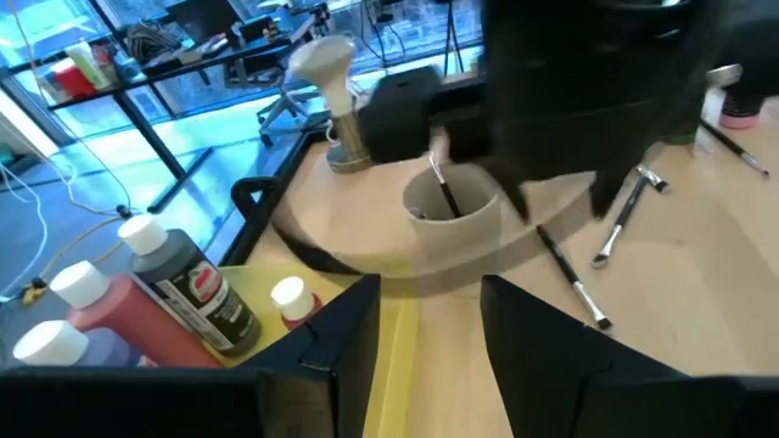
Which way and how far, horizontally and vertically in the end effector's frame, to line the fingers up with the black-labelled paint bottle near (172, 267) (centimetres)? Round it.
Left 19 cm; down 9 cm
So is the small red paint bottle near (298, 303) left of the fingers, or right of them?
Left
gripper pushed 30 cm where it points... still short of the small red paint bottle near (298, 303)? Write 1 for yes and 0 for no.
0
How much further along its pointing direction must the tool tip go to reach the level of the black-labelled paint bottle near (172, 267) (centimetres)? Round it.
19 cm
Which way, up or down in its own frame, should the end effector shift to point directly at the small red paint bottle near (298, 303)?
Down
